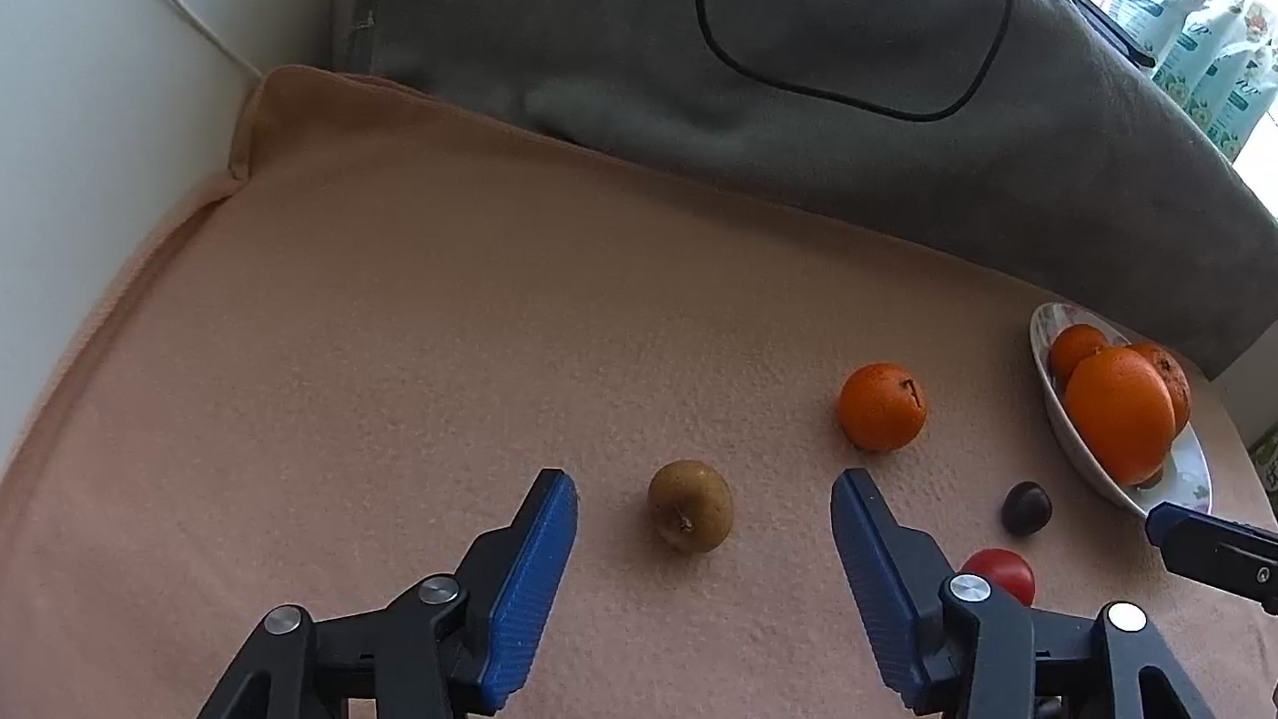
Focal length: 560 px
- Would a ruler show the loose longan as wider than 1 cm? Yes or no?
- yes
